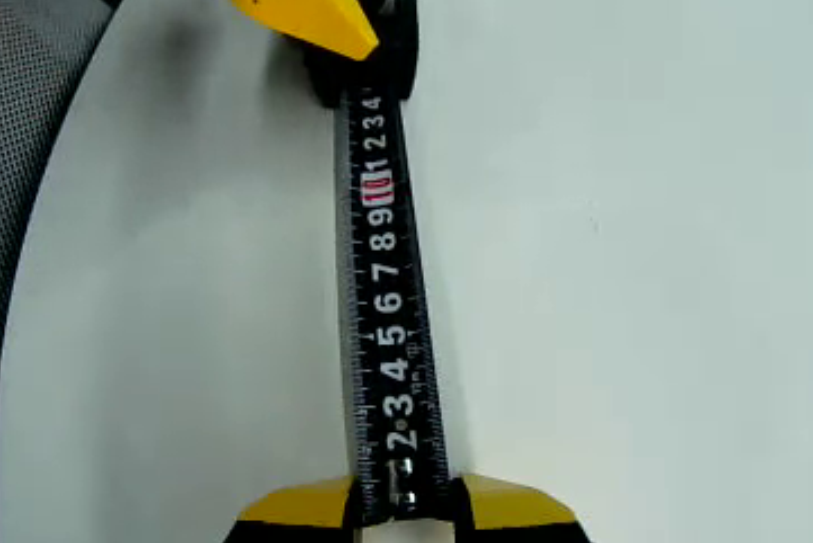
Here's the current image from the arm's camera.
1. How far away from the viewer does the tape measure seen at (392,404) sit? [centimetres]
It's roughly 12.0 cm from the lens.
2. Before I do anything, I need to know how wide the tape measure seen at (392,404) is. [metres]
It's about 0.023 m across.
